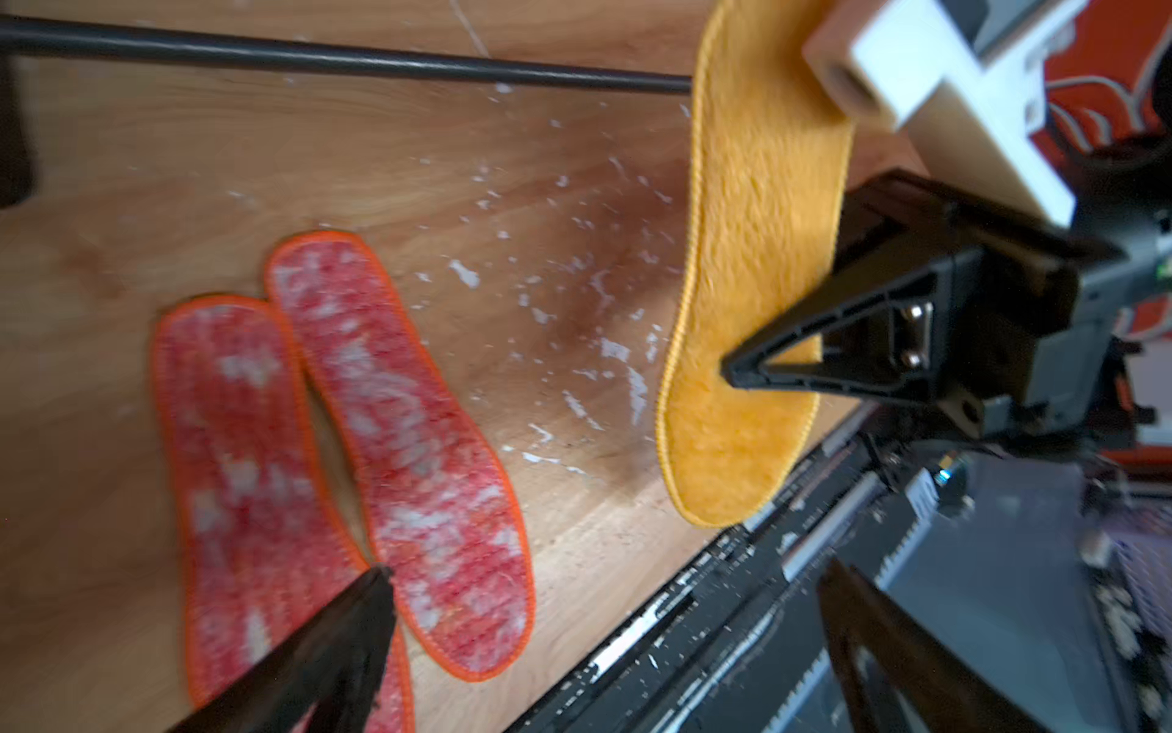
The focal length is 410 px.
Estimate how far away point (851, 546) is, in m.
0.353
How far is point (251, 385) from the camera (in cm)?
19.8
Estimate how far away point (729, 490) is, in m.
0.216
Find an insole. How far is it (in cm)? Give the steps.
Pixel: (445, 530)
Opposite edges: (324, 231), (504, 667)
Apparent size = sqrt((504 - 324)^2 + (667 - 231)^2) = 472 px
True size ≈ 24.1 cm
Distance from the camera = focal length * true size / apparent size = 410 * 24.1 / 472 = 20.9 cm
